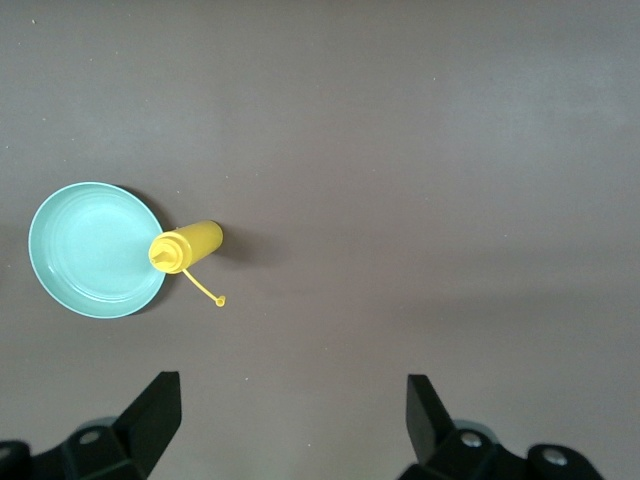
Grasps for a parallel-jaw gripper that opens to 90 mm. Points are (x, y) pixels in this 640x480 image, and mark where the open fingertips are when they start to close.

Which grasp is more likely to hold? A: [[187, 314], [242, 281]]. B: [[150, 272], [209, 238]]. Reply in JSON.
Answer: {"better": "B", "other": "off_balance"}

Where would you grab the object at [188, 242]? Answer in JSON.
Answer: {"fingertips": [[171, 281], [182, 218]]}

